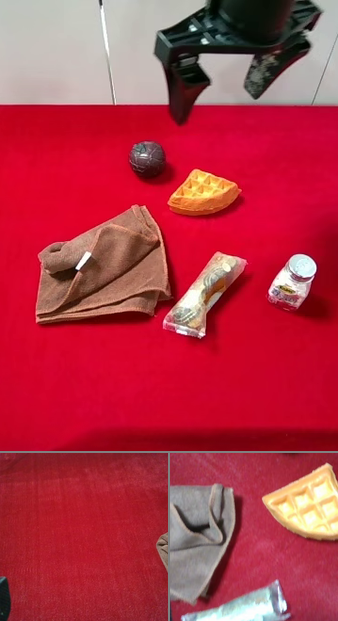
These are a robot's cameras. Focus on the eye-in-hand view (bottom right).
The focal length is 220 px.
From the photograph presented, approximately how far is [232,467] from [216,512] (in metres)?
0.081

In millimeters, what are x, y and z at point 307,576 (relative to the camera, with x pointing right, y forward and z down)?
(73, 295, 54)

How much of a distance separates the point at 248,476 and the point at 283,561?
12.4 cm

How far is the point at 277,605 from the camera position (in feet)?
0.885

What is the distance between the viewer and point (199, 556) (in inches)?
10.95

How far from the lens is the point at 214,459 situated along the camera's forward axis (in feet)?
0.988

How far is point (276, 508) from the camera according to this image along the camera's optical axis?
25.0 centimetres

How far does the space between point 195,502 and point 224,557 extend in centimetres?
8.7

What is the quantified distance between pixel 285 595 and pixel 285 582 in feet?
0.063

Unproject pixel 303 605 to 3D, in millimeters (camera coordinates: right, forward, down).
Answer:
(69, 303, 95)

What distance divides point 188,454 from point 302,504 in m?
0.171

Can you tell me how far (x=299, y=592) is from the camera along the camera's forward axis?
300 mm

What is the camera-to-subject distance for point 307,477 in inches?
9.47

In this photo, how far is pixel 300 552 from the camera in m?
0.291

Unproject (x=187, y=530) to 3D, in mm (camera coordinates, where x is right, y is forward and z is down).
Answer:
(-75, 254, -7)

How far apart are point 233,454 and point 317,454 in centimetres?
11.1

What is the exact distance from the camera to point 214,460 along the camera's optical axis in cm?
30.1

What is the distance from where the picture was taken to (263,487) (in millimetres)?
300
